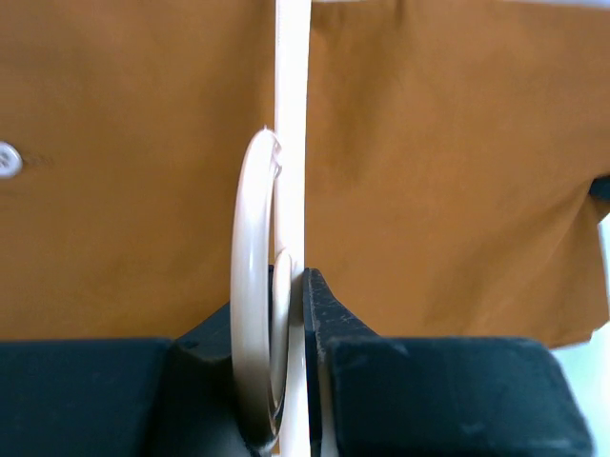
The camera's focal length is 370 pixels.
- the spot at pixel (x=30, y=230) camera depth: 19.0 cm
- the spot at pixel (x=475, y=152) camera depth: 25.6 cm
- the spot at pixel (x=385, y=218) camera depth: 24.6 cm
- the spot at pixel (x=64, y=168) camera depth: 19.4 cm
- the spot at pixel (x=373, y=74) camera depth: 23.3 cm
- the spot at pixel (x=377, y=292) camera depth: 25.2 cm
